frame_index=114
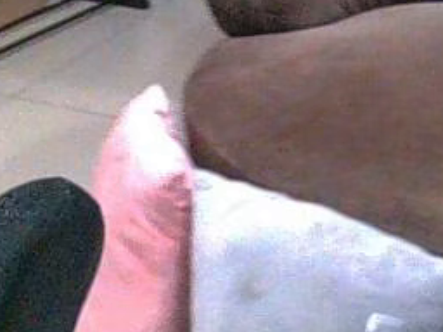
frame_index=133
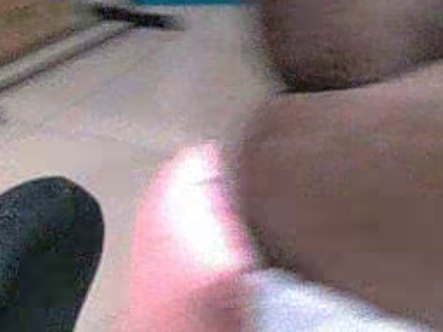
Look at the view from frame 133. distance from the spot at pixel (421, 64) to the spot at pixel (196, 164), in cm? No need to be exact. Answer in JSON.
{"value_cm": 31}
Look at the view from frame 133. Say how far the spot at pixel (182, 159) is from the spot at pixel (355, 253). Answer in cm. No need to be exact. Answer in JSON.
{"value_cm": 30}
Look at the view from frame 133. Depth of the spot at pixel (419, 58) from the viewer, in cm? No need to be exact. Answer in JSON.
{"value_cm": 87}
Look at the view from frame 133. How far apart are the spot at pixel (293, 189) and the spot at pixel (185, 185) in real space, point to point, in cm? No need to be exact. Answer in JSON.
{"value_cm": 15}
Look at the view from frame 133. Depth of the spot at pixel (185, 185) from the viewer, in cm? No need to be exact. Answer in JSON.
{"value_cm": 76}
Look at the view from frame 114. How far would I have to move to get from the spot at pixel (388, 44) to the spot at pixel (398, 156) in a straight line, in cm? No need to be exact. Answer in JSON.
{"value_cm": 21}
